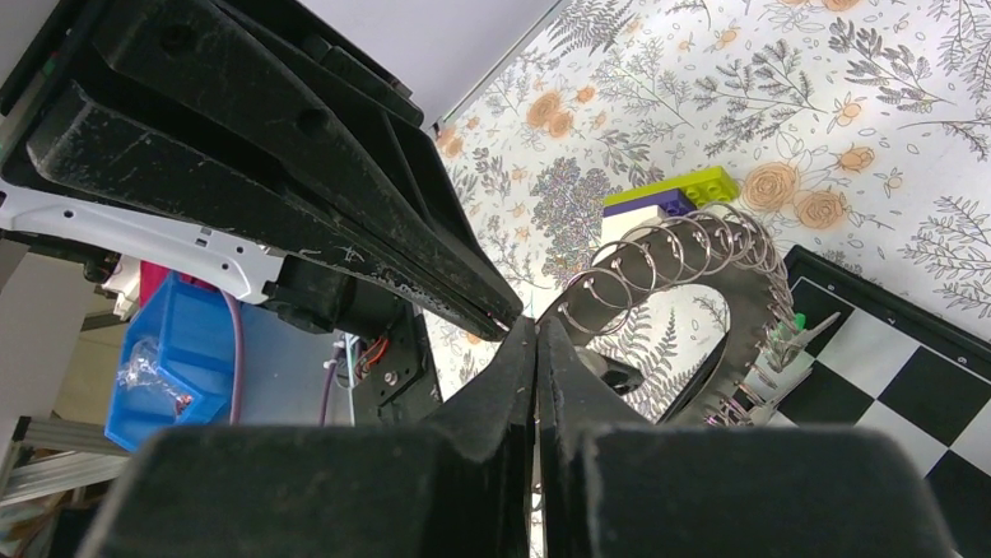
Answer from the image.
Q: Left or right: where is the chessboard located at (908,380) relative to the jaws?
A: right
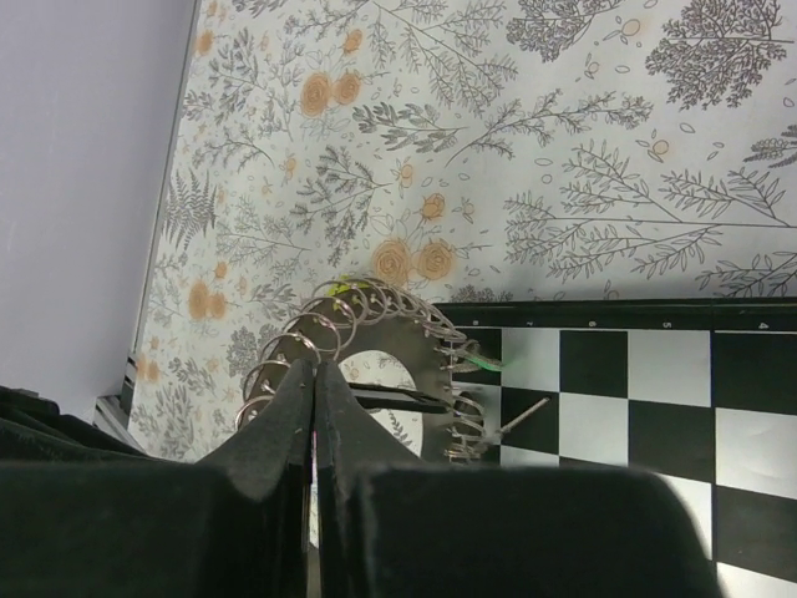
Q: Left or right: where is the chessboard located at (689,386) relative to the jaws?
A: right
